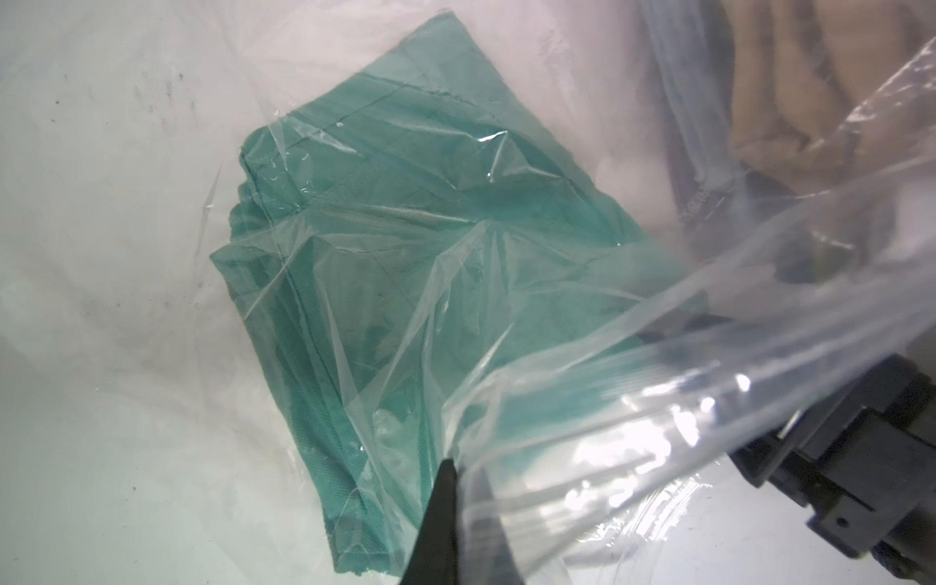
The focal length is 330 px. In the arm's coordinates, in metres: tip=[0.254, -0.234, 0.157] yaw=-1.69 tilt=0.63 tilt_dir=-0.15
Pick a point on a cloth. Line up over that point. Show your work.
Cloth: at (404, 171)
Going straight down, the gripper lands at: (459, 396)
Error right in the image ≈ -0.041 m
Error up in the image ≈ 0.156 m
Image right, in the arm's axes = (cos(yaw), sin(yaw)) = (cos(-1.69), sin(-1.69)) = (-0.119, -0.993)
Image up, in the arm's axes = (-sin(yaw), cos(yaw)) = (0.993, -0.119)
Move = error right · image right + error up · image up = -0.041 · (-0.119, -0.993) + 0.156 · (0.993, -0.119) = (0.160, 0.022) m
Target = tip + move = (0.254, -0.234) + (0.160, 0.022) = (0.414, -0.212) m
Distance to move = √(0.160² + 0.022²) = 0.162 m
Lined up before the move (within 0.02 m)? 0.162 ≥ 0.02, so no
